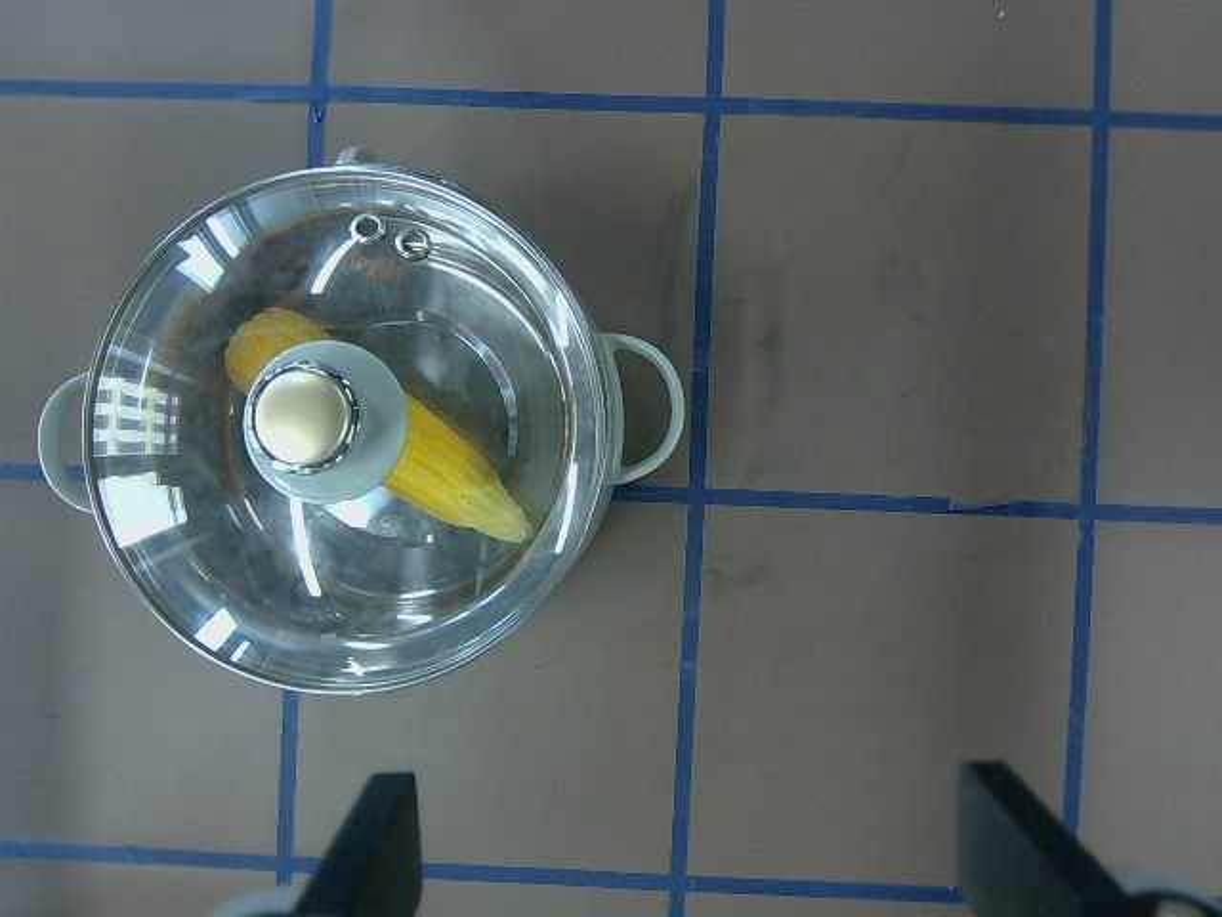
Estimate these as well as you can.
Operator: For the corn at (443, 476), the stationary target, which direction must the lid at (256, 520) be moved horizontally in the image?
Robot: right
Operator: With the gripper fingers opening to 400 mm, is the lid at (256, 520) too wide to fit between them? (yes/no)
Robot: no
